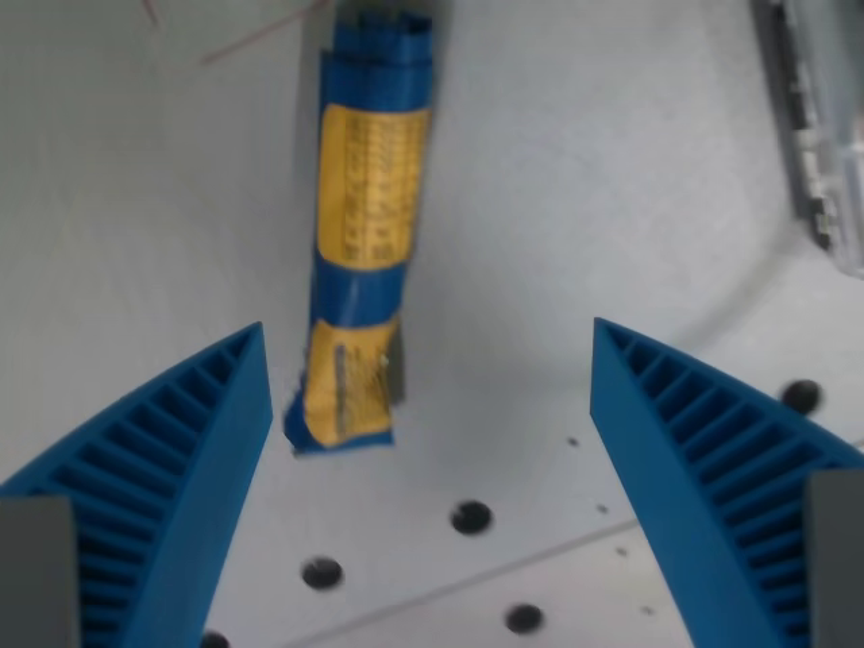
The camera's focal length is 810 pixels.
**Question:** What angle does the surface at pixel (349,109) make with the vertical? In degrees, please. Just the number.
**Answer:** 56

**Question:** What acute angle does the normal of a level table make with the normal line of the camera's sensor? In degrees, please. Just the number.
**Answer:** 25

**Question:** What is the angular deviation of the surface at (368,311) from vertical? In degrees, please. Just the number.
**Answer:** 74

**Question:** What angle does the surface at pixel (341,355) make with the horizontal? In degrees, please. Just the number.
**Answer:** 8

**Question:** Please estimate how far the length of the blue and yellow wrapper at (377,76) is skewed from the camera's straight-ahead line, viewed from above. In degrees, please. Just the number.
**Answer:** 10

